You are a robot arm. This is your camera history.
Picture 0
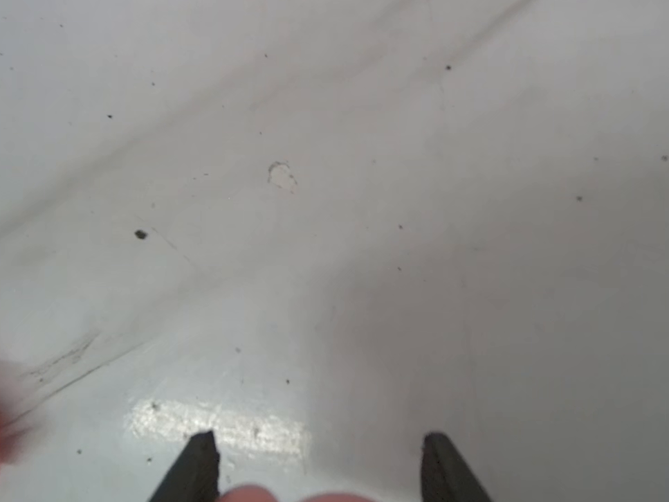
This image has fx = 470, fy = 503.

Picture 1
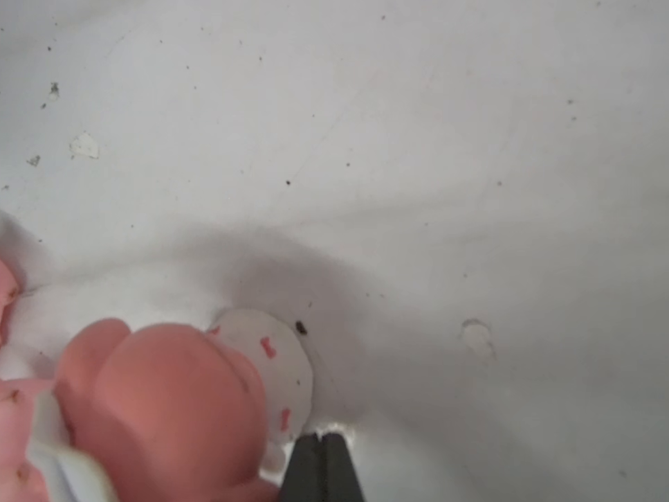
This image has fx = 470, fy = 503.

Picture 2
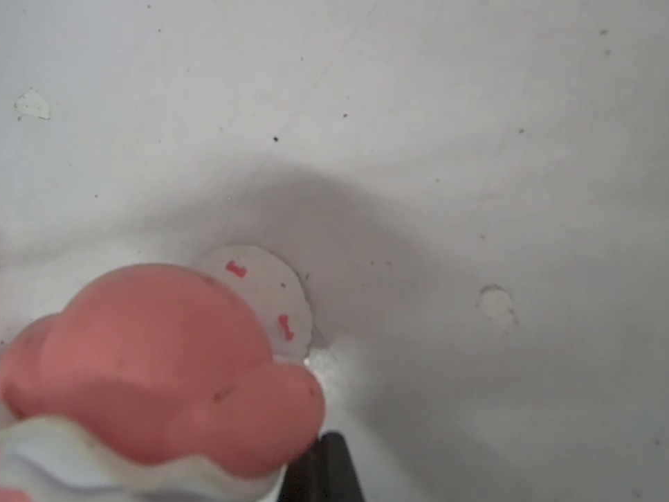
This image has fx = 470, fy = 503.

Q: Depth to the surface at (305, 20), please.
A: From the lens, the surface at (305, 20) is about 10.9 cm away.
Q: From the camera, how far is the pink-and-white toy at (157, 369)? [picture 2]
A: Along the camera's viewing axis, the pink-and-white toy at (157, 369) is 7.0 cm out.
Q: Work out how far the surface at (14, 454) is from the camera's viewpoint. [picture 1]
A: The distance between the lens and the surface at (14, 454) is 13.3 cm.
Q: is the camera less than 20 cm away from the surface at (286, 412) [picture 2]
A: yes
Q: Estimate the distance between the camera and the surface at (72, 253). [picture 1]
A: Looking through the camera, the surface at (72, 253) is about 15.5 cm away.
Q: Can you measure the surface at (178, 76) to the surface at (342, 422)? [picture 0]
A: The estimated distance from the surface at (342, 422) to the surface at (178, 76) is 11.3 cm.
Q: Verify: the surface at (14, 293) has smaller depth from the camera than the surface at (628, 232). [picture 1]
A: no
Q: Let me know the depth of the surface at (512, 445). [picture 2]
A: Relative to the camera, the surface at (512, 445) sits at a depth of 11.0 cm.
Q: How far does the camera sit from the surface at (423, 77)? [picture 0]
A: The surface at (423, 77) has a depth from the camera of 13.4 cm.
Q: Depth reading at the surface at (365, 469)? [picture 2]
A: The camera is separated from the surface at (365, 469) by 11.9 cm.
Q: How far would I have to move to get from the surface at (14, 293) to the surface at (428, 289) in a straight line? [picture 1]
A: The surface at (14, 293) and the surface at (428, 289) are 14.0 cm apart.
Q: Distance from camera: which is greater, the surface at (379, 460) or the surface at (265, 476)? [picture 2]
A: Comparing the surface at (379, 460) with the surface at (265, 476), the object at greater depth is the surface at (379, 460).
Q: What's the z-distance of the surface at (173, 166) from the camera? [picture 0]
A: From where the picture was taken, the surface at (173, 166) is about 14.7 cm away.
